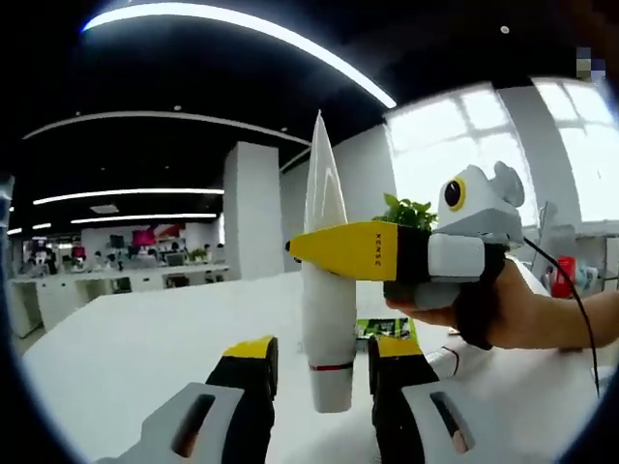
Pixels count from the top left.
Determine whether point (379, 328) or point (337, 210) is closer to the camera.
point (337, 210)
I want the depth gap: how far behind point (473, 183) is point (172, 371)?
approximately 4.5 centimeters
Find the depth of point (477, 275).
approximately 7.8 centimeters
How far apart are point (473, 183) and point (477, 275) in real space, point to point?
approximately 8.5 centimeters
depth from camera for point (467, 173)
approximately 12.5 centimeters
